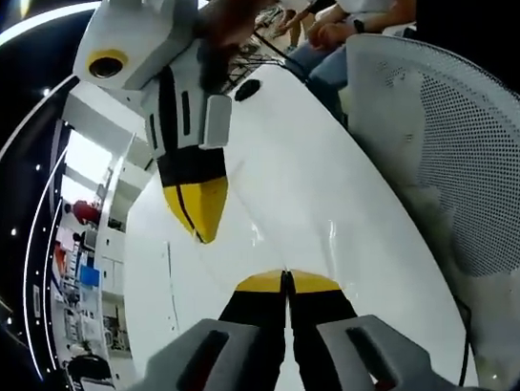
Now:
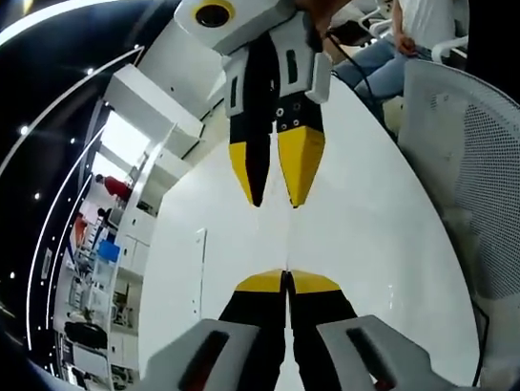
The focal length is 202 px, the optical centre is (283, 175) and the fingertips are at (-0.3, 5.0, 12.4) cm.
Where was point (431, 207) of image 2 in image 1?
[393, 195]
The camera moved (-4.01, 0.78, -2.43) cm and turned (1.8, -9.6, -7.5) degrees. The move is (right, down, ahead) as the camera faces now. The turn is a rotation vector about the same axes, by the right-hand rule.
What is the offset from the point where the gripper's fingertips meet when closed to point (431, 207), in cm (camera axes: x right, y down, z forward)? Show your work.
Match in image 1: (393, 195)
Lens distortion: too large to triangulate
Estimated depth ≈ 24.7 cm
Right of the camera ≈ 23.0 cm
Down from the camera ≈ 4.9 cm
From the fingertips = (right, down, depth) − fingertips = (23.0, 4.9, 24.7) − (-0.3, 5.0, 12.4) = (23.3, -0.1, 12.3) cm
Between the fingers? no
